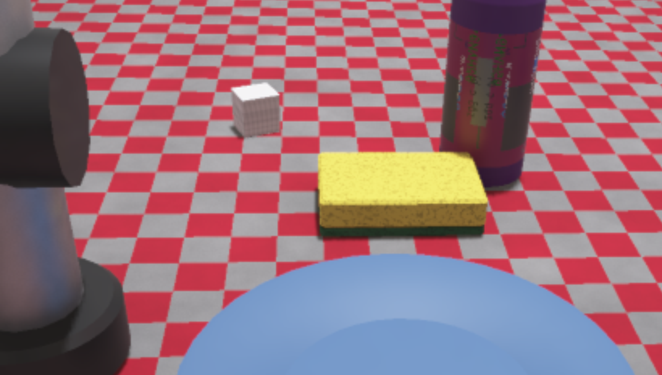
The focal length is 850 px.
[INFO] nearer the camera, the block at (255, 110) or the sponge at (399, 194): The sponge.
[INFO] nearer the camera, the spot at pixel (499, 18) or the spot at pixel (349, 298): The spot at pixel (349, 298).
[INFO] nearer the camera, the spot at pixel (94, 62) or the spot at pixel (47, 75): The spot at pixel (47, 75).
[INFO] nearer the camera, the spot at pixel (480, 86) or the spot at pixel (89, 330): The spot at pixel (89, 330).
[INFO] depth at the spot at pixel (603, 311): 0.454 m.
[INFO] the block at (255, 110) to the sponge at (399, 194) straight line: 0.161 m.
